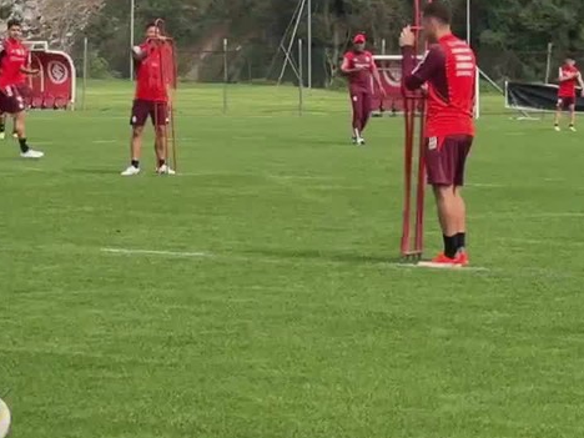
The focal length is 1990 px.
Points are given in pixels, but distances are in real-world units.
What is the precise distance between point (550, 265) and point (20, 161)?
15.3 m

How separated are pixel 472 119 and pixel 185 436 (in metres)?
7.12

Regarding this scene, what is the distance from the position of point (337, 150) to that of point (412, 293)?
69.0 feet

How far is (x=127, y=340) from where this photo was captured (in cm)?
1080

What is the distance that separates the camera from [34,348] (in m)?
10.5

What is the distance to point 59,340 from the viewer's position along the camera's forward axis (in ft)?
35.4

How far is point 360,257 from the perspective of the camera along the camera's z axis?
15.1 meters

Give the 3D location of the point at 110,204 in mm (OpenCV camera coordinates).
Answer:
(-1849, -155, 20495)

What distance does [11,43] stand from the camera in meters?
28.6

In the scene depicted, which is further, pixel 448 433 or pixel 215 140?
pixel 215 140

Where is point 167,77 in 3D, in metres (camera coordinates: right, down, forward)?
(-1.60, -1.82, 25.87)

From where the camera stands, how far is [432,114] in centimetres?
1447

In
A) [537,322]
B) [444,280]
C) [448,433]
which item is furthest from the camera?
[444,280]

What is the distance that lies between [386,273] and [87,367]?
14.5 feet

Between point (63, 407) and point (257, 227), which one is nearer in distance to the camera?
point (63, 407)

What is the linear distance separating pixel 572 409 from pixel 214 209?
1135 cm

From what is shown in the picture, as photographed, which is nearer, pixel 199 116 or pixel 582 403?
pixel 582 403

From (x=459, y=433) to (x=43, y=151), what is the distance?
2432 centimetres

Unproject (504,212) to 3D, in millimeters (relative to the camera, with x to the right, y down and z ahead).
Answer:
(2116, -61, 19757)

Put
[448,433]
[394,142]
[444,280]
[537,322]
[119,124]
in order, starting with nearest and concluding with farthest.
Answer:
[448,433], [537,322], [444,280], [394,142], [119,124]

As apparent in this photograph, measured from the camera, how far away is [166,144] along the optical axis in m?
27.7

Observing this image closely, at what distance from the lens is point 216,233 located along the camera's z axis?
55.9 ft

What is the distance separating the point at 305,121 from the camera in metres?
50.6
